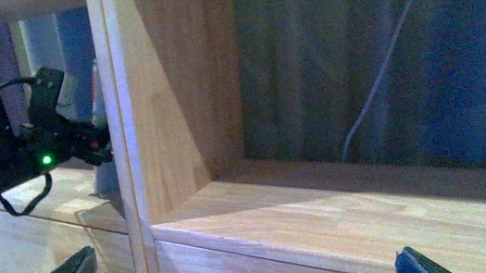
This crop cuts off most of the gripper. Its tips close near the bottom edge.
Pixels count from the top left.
Query: need to line the fingers up with the divider near x=125, y=137, which way, left or right? Reply in plain English.
Result: Left.
Query: The divider near x=125, y=137 is how far from the camera, in mm? Reply in plain English.
Result: Roughly 422 millimetres.
